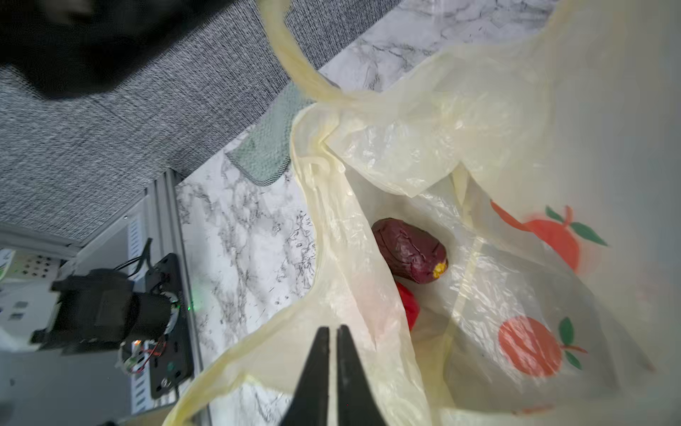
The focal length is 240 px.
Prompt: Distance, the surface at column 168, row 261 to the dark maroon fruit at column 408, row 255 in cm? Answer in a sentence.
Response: The distance from the surface at column 168, row 261 to the dark maroon fruit at column 408, row 255 is 42.6 centimeters.

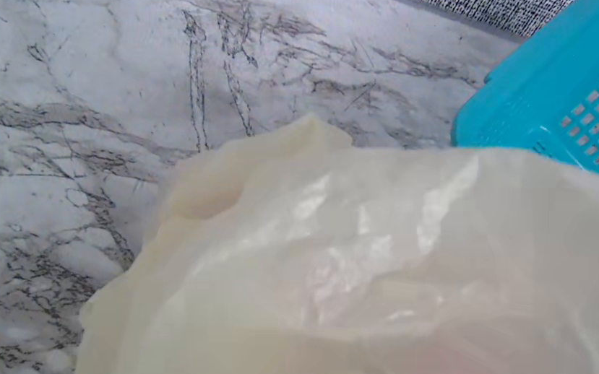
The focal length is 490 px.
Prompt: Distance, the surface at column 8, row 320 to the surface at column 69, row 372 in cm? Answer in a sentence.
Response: The distance from the surface at column 8, row 320 to the surface at column 69, row 372 is 3.6 centimeters.

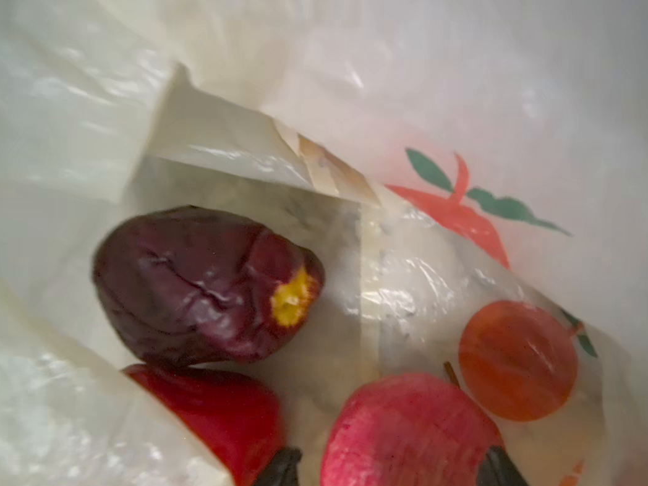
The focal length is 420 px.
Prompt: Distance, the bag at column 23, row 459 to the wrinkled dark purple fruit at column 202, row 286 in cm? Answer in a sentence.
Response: The distance from the bag at column 23, row 459 to the wrinkled dark purple fruit at column 202, row 286 is 5.8 centimeters.

